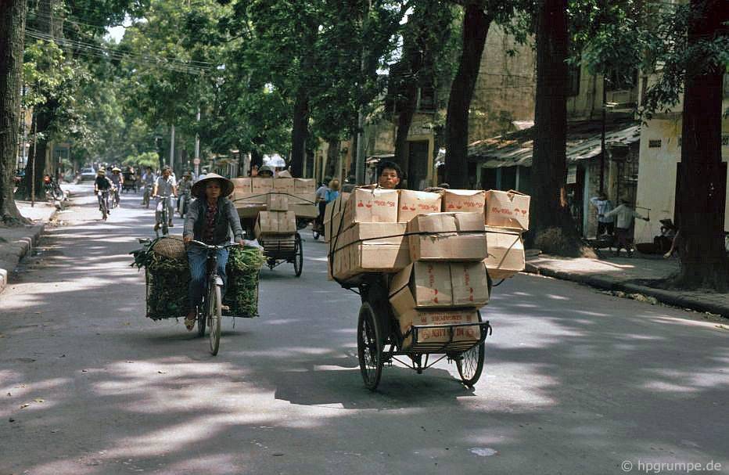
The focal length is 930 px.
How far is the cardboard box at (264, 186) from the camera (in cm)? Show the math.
Endpoints: (251, 185), (273, 185)
Actual span ≈ 36.3 cm
Span in the image = 273 − 251 = 22 px
Distance from the camera = focal length × actual span ÷ span in the image = 930 × 36.3 ÷ 22 = 1534.5 cm
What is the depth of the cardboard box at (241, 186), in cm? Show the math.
Endpoints: (231, 180), (252, 180)
Actual span ≈ 33.6 cm
Span in the image = 252 − 231 = 21 px
Distance from the camera = focal length × actual span ÷ span in the image = 930 × 33.6 ÷ 21 = 1488.0 cm
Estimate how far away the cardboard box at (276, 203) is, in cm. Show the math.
Endpoints: (266, 202), (288, 202)
Actual span ≈ 37.3 cm
Span in the image = 288 − 266 = 22 px
Distance from the camera = focal length × actual span ÷ span in the image = 930 × 37.3 ÷ 22 = 1576.8 cm
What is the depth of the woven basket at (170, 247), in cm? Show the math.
Endpoints: (151, 248), (185, 248)
Actual span ≈ 32.8 cm
Span in the image = 185 − 151 = 34 px
Distance from the camera = focal length × actual span ÷ span in the image = 930 × 32.8 ÷ 34 = 897.2 cm
